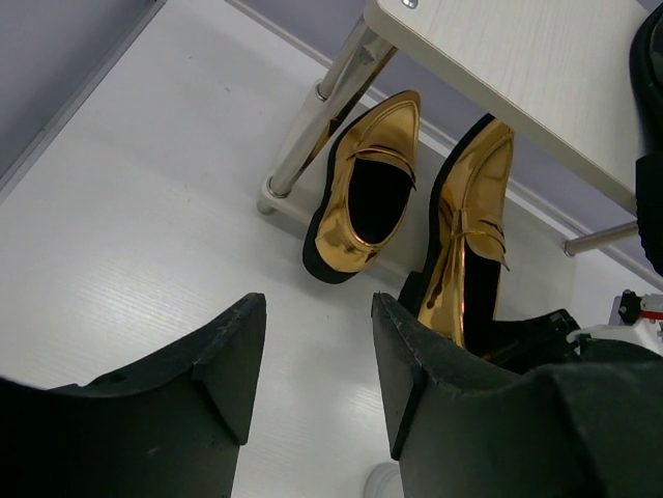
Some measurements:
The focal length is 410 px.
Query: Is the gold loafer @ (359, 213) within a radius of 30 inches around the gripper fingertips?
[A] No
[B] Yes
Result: [B] Yes
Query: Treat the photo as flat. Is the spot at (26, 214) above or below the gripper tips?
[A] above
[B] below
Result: [A] above
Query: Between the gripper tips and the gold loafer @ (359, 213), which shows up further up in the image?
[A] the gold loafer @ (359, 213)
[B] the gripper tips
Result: [A] the gold loafer @ (359, 213)
